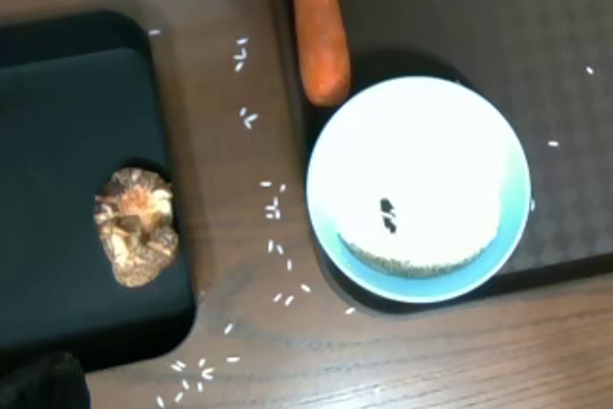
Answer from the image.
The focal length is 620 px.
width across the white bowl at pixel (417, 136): 12 cm
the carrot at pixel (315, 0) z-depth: 36 cm
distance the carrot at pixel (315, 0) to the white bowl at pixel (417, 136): 10 cm
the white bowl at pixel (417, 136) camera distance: 36 cm
